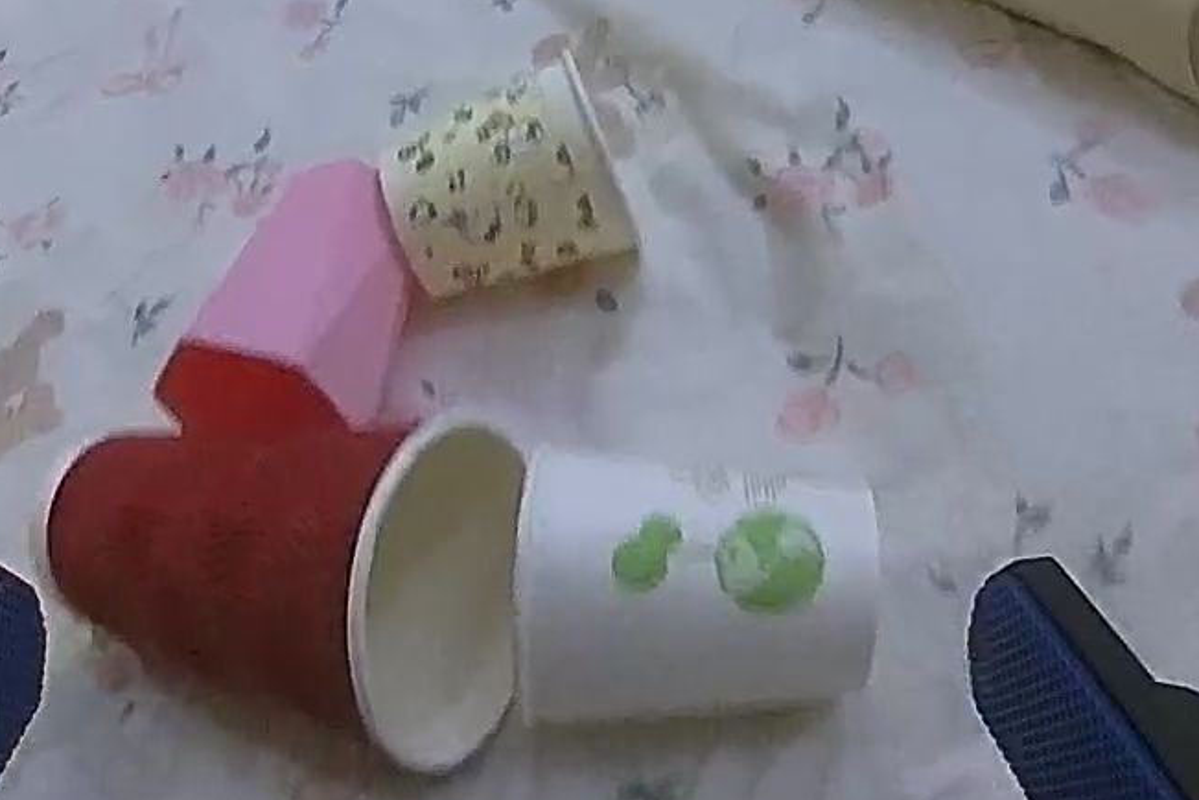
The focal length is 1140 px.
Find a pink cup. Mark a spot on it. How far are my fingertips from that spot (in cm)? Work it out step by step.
Where the fingertips would meet: pixel (513, 563), depth ≈ 12.9 cm
Pink cup: pixel (299, 332), depth ≈ 31.2 cm
Ahead = object depth - fingertip depth = 31.2 - 12.9 = 18.3 cm
Right of the fingertips ≈ -5.8 cm
Down from the fingertips ≈ -1.4 cm
Straight-line distance = sqrt(ahead^2 + right^2 + down^2) = sqrt(18.3^2 + (-5.8)^2 + (-1.4)^2) = 19.2 cm
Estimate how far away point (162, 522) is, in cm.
26.8
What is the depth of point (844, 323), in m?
0.33
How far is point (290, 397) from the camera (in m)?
0.30
